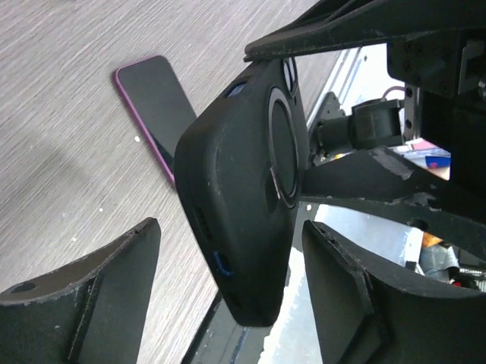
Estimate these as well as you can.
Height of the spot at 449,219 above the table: 27.0 centimetres.
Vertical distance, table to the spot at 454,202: 27.1 centimetres.
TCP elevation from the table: 20.0 centimetres.
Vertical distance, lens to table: 30.9 centimetres.
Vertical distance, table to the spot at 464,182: 27.4 centimetres.
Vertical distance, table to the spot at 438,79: 27.1 centimetres.
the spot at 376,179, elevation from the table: 23.4 centimetres.
